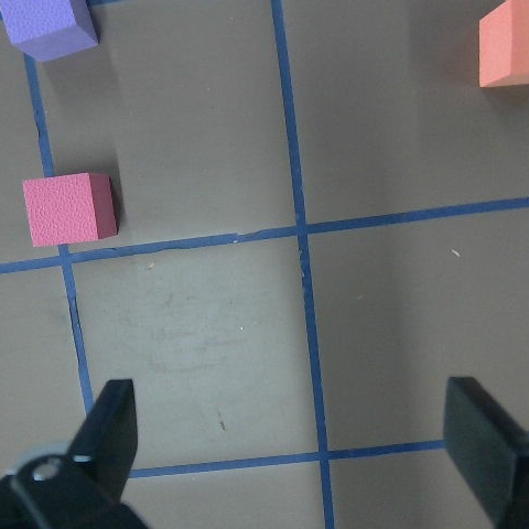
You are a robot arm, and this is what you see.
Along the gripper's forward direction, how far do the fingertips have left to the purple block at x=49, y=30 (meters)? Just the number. 0.304
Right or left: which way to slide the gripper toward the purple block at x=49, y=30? left
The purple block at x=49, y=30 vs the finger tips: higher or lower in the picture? higher
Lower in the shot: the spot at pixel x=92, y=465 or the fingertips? the spot at pixel x=92, y=465
